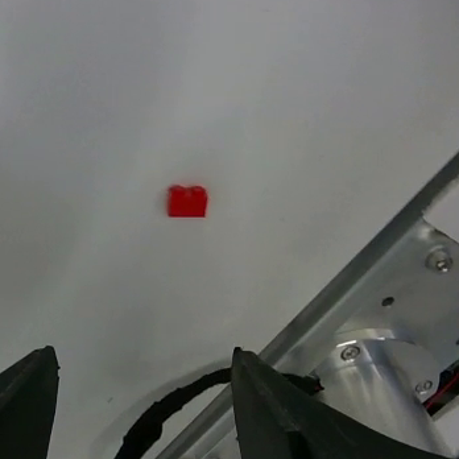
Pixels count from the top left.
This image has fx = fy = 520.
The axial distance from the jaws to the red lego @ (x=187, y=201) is 3.3 in.
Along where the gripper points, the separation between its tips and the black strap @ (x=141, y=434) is 1.6 in.
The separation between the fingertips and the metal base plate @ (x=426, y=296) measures 6.2 in.
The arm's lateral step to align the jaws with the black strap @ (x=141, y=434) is 0.2 in to the left.
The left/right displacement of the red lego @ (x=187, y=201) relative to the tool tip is 0.6 in to the right.
